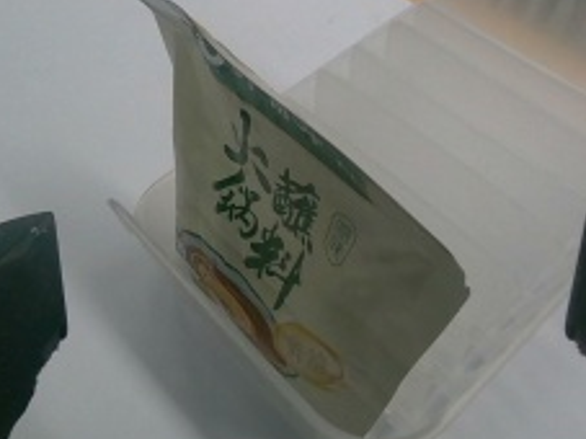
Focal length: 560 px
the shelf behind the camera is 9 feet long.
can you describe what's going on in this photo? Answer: a food packet with large chinese characters and a picture of sauce on it is sitting in a translucent plastic container. the container rests on a pale surface, and dark gripper fingers show at the left and right edges.
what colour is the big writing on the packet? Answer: the big writing is dark green.
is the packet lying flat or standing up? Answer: it's standing up, leaning at a bit of an angle.
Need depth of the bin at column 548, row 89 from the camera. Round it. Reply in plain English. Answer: The estimated depth of the bin at column 548, row 89 from the camera is 26 cm.
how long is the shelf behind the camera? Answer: the shelf behind the camera is 9 feet long.
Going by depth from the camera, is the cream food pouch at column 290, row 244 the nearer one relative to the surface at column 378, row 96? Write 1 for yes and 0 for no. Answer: 1
